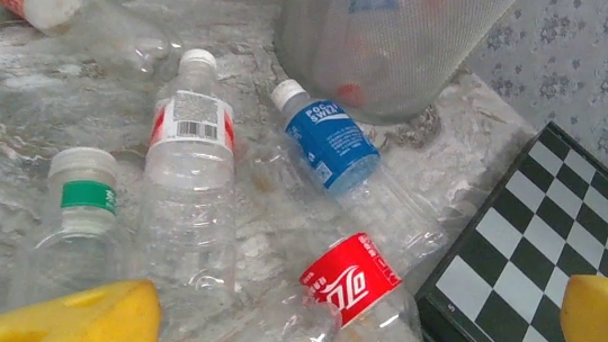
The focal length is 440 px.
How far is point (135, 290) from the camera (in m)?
0.085
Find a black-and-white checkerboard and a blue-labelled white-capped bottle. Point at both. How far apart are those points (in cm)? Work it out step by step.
Black-and-white checkerboard: pixel (550, 249), depth ≈ 42.4 cm
Blue-labelled white-capped bottle: pixel (330, 142), depth ≈ 37.3 cm
Offset across the image ≈ 23.3 cm
Depth offset = 42.4 − 37.3 = 5.1 cm
Straight-line distance = √(offset across the image² + depth offset²) = √(23.3² + 5.1²) = 23.9 cm
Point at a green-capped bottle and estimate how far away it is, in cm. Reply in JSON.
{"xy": [82, 198], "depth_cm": 27.0}
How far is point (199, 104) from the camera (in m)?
0.334
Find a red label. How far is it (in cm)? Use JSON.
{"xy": [191, 120], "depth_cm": 32.1}
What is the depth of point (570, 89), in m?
0.663
